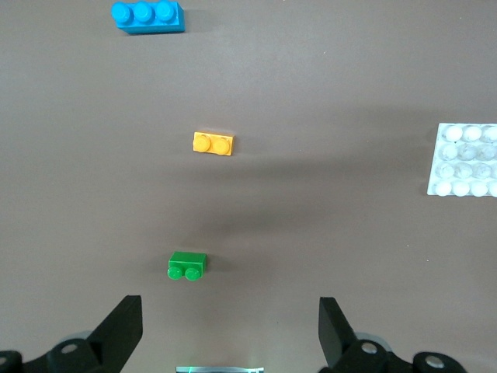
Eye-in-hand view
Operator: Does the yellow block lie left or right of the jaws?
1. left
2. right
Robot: 1.
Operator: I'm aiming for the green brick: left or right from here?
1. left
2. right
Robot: 1.
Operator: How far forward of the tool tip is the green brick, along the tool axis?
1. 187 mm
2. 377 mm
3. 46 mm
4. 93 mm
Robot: 2.
